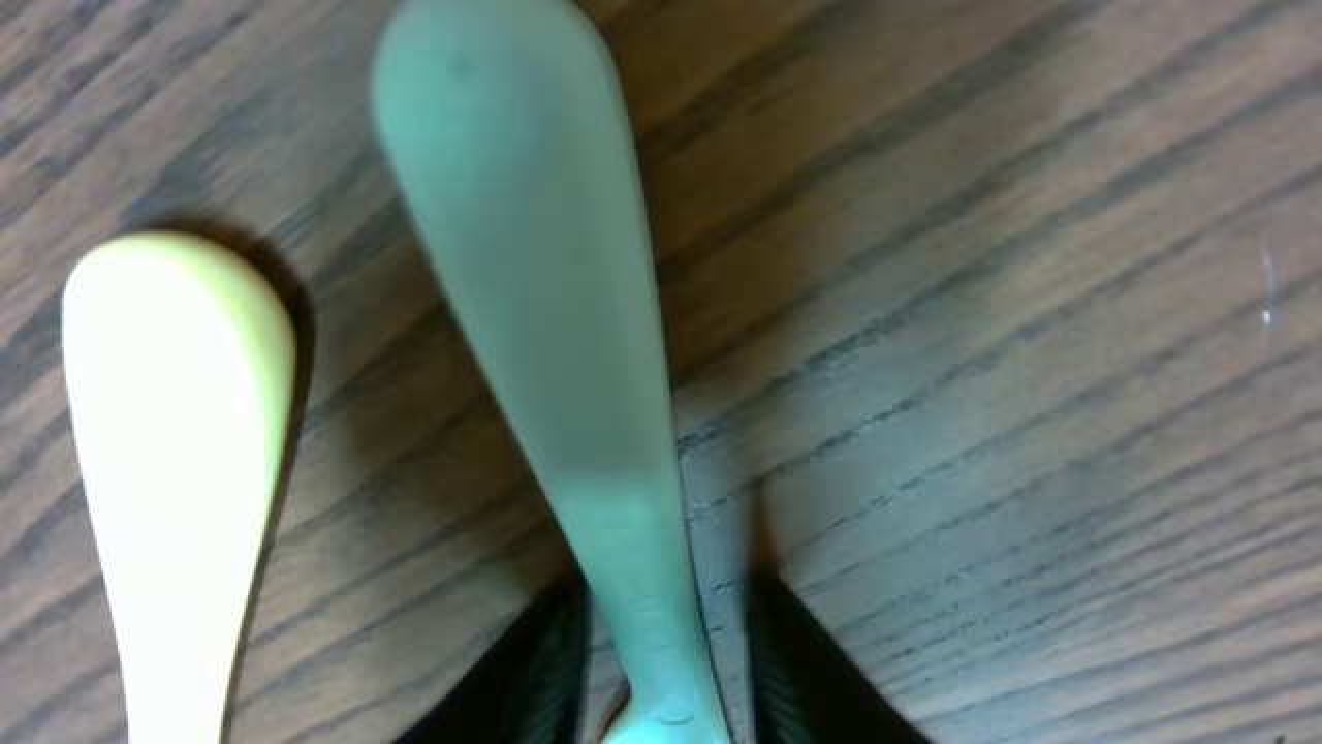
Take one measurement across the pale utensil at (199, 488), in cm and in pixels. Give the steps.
True span: about 2.3 cm
Opposite edges: (85, 488), (273, 488)
Span in the image = 273 - 85 = 188 px
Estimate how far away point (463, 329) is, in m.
0.074
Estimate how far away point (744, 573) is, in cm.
9.2
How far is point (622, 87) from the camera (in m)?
0.064
